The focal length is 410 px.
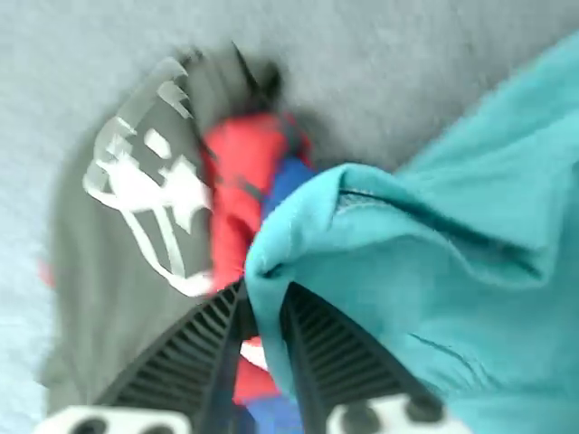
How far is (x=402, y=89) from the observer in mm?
233

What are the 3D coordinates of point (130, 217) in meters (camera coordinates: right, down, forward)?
(-0.086, 0.000, 0.225)

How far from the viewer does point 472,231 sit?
0.168 m

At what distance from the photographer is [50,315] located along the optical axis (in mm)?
304

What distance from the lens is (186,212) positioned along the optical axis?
0.198m

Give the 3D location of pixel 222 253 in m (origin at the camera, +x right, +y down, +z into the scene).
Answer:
(-0.027, 0.015, 0.171)

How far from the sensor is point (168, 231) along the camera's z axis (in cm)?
21.0

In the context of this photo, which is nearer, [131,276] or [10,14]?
[131,276]

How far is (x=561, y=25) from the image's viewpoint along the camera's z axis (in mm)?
208

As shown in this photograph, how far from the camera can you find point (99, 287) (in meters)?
0.237

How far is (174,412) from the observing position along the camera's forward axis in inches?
2.99

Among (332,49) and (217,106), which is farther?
(332,49)

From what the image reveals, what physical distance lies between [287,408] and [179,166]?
5.12 inches

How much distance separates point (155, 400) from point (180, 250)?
0.403ft

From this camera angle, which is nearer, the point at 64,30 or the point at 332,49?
the point at 332,49

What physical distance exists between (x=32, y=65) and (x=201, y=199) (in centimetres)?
25.3

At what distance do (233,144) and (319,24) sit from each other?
11.1 centimetres

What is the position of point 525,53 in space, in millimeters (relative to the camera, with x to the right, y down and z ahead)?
(124, -85, 213)

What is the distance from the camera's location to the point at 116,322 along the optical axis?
22.6 centimetres

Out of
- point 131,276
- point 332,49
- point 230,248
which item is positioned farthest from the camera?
point 332,49

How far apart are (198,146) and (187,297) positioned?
7.7 cm

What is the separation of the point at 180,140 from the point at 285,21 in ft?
0.380

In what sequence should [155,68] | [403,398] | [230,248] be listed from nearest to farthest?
[403,398], [230,248], [155,68]
